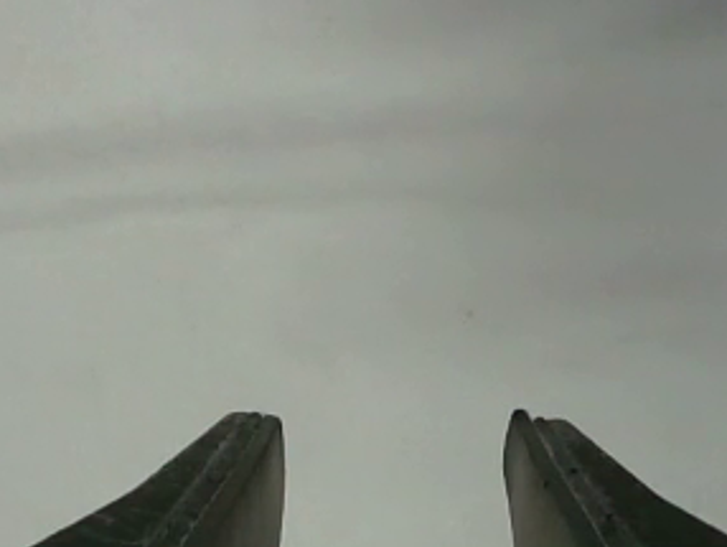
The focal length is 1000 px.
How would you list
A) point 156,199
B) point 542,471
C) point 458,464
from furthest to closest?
point 458,464, point 156,199, point 542,471

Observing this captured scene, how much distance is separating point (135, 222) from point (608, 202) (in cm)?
11.1

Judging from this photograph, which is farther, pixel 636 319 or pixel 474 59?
pixel 636 319

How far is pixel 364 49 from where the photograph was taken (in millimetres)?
218

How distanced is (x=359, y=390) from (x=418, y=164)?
63 millimetres

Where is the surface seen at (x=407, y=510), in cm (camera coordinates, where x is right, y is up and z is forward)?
(1.2, -6.4, 27.1)

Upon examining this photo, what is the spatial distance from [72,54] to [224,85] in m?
0.034

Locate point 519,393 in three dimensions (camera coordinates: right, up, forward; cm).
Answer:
(4.0, -3.0, 25.2)

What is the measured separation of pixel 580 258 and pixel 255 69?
8.6 cm

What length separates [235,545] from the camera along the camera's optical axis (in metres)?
0.114

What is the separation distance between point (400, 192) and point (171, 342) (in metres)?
0.072

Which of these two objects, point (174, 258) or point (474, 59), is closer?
point (474, 59)

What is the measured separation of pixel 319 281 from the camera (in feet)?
0.799

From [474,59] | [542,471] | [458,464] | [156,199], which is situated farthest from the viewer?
[458,464]

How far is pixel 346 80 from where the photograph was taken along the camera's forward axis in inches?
8.71

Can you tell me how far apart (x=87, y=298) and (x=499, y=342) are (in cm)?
10.3

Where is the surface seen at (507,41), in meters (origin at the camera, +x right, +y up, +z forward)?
(0.031, 0.049, 0.214)

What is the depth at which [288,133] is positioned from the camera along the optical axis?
0.748 feet

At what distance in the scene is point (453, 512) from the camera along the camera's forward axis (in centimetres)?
27.0

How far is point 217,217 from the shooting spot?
0.784ft

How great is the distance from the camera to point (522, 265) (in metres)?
0.236

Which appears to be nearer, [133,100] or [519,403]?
[133,100]

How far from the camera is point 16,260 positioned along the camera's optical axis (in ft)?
0.818
